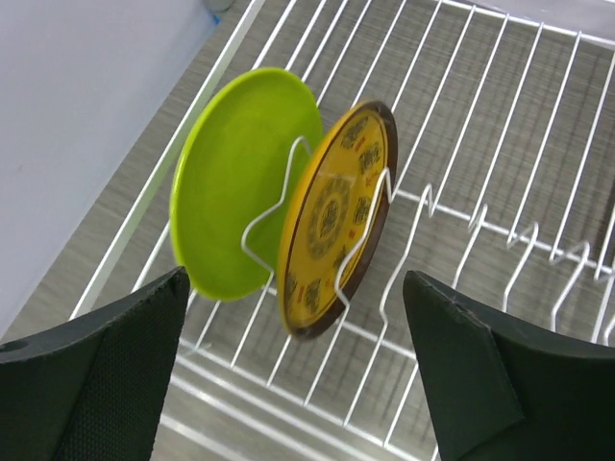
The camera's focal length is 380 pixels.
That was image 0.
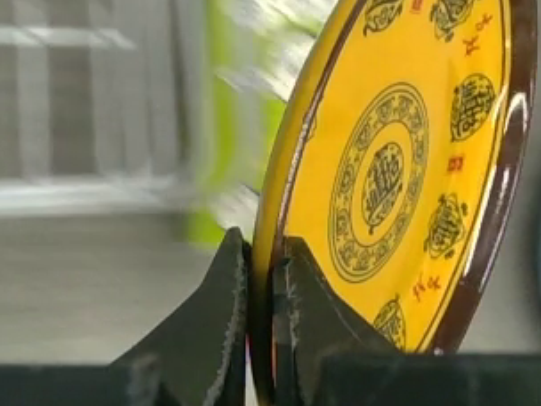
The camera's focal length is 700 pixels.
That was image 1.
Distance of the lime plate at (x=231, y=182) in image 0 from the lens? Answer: Maybe 0.216 m.
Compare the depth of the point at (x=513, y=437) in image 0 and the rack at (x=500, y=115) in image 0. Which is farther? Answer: The more distant is the rack at (x=500, y=115) in image 0.
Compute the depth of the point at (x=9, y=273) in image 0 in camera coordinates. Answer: It's roughly 0.319 m from the lens.
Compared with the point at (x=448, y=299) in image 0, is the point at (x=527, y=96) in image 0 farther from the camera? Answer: Yes.
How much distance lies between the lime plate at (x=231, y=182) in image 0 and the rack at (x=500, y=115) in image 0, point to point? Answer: It comes to 0.242 m.
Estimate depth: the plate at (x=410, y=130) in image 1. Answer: Roughly 0.195 m from the viewpoint.
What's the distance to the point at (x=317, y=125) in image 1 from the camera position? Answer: That's 0.158 m.
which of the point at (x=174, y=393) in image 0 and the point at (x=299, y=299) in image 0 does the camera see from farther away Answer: It's the point at (x=174, y=393) in image 0.
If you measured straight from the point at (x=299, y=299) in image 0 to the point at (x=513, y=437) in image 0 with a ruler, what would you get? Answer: Straight line: 0.157 m.
